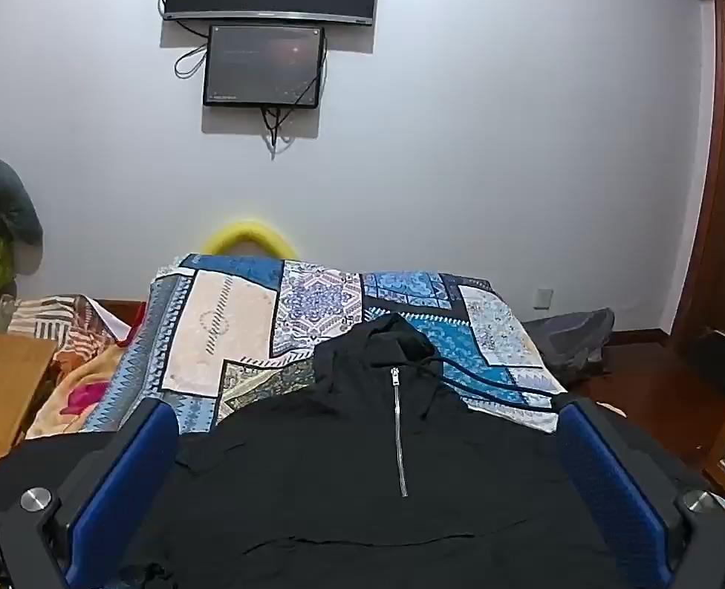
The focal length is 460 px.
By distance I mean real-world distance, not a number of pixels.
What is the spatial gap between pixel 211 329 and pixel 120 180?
1.067 metres

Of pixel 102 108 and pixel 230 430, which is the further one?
pixel 102 108

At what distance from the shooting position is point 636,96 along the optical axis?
163.9 cm

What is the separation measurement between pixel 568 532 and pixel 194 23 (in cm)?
169.7

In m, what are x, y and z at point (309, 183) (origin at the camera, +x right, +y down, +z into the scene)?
(-0.190, -0.394, 1.593)

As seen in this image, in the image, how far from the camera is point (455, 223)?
1.734m

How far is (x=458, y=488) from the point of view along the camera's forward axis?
0.459m

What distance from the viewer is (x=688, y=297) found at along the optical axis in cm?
189.4

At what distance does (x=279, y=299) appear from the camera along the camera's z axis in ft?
2.918

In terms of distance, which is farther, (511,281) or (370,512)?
(511,281)

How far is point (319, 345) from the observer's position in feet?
2.422

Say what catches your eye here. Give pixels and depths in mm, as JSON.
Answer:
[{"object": "smaller screen", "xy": [264, 66], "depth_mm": 1348}, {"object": "bed", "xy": [248, 315], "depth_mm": 815}, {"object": "short silver zipper", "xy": [397, 434], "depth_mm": 533}]

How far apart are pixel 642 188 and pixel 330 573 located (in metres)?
2.111

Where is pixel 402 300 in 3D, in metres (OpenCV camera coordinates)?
(0.083, 0.012, 0.931)

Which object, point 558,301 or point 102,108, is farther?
point 558,301

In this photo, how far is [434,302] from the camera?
3.129 ft

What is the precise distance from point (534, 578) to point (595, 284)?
1901 mm

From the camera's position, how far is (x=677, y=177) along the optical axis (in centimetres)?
181.3
